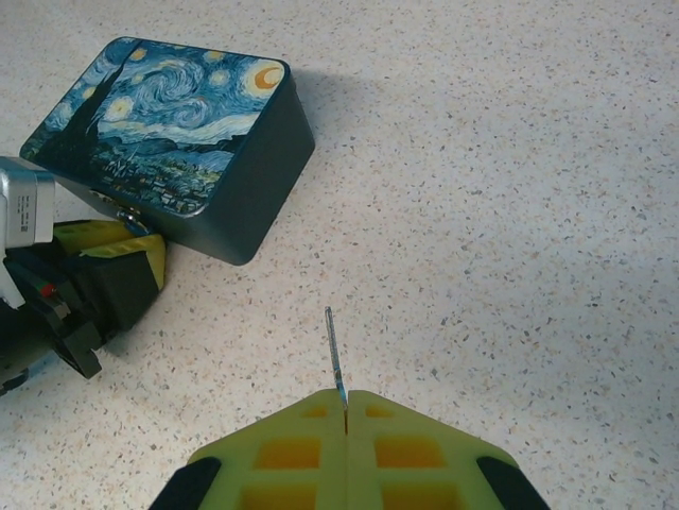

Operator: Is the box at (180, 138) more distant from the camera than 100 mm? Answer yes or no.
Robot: yes
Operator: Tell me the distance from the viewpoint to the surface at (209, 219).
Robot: 240 mm
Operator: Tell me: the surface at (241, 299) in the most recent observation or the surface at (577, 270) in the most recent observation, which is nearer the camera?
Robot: the surface at (577, 270) in the most recent observation
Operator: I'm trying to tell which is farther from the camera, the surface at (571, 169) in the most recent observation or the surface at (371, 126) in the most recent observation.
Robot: the surface at (371, 126) in the most recent observation
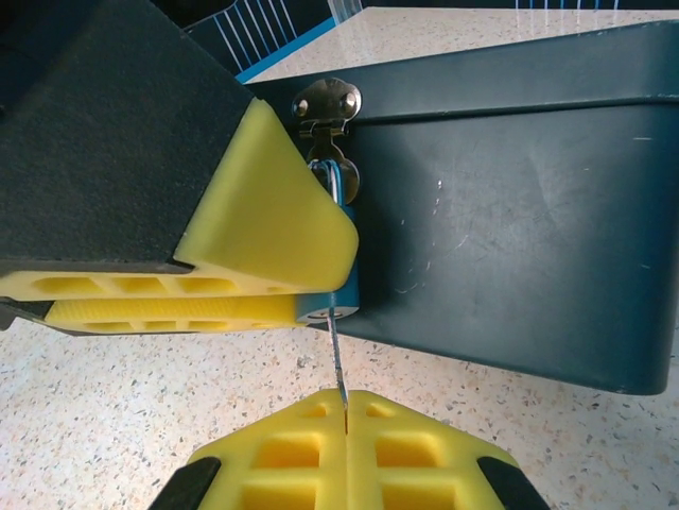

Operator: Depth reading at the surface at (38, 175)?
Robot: 60 mm
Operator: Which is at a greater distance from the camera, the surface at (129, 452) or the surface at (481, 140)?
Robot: the surface at (129, 452)
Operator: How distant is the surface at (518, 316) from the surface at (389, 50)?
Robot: 480 mm
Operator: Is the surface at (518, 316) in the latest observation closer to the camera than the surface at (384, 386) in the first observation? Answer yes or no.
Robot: yes
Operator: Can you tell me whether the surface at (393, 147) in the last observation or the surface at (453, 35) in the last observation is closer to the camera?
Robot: the surface at (393, 147) in the last observation
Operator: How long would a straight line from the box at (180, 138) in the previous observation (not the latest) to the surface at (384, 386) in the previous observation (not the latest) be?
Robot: 201 mm
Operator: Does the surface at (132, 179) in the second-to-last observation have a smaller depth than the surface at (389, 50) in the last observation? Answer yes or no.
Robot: yes
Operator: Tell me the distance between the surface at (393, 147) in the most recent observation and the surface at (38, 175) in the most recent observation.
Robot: 77 mm
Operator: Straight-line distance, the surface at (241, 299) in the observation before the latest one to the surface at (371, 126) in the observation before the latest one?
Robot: 171 mm
